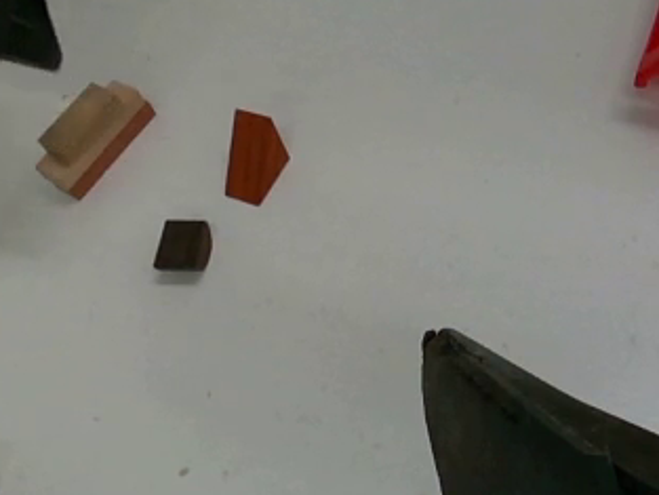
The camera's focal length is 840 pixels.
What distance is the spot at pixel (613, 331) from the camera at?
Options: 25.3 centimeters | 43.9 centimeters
43.9 centimeters

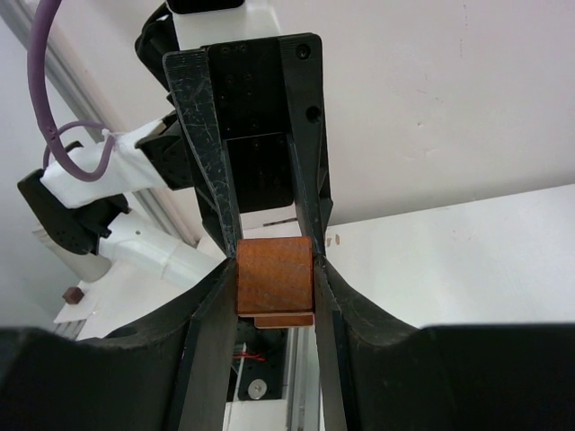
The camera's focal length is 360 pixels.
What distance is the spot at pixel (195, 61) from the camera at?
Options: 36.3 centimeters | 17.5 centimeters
17.5 centimeters

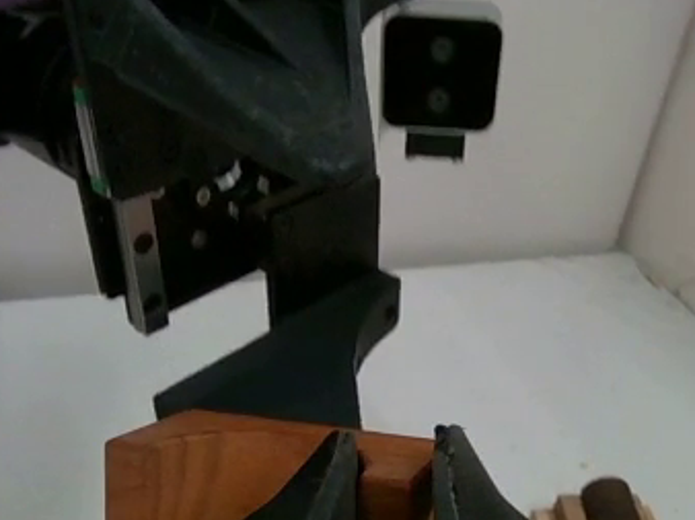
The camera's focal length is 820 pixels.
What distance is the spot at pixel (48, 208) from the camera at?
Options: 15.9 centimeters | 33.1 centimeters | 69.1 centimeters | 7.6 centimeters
69.1 centimeters

